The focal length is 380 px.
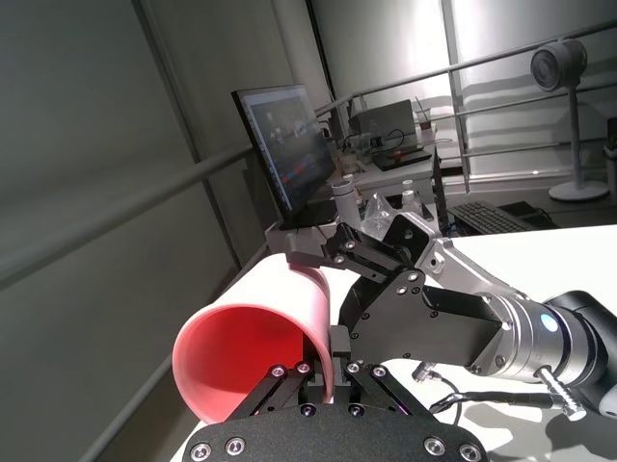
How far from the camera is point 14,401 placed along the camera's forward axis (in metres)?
0.704

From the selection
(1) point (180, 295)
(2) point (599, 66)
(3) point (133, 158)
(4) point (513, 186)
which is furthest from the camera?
(4) point (513, 186)

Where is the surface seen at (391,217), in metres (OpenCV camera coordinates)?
(0.263, -0.041, 1.149)

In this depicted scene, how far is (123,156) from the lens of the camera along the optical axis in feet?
3.462

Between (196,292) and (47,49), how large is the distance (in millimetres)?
769

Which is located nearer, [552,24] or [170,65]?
[170,65]

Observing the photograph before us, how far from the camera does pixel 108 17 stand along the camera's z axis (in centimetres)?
108.2

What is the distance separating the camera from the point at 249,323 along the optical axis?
212 mm

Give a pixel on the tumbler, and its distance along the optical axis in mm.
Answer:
[259, 333], 213 mm

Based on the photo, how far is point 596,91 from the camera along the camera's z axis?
2.502 metres

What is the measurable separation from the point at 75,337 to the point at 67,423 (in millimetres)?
176

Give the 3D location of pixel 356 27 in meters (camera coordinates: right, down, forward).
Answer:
(0.408, -1.632, 3.013)

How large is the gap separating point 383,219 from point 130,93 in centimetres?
84.3

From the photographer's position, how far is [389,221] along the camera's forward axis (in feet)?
3.709

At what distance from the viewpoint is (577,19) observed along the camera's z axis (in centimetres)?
239.5

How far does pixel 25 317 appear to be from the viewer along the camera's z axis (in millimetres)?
743

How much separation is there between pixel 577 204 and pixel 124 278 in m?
2.649
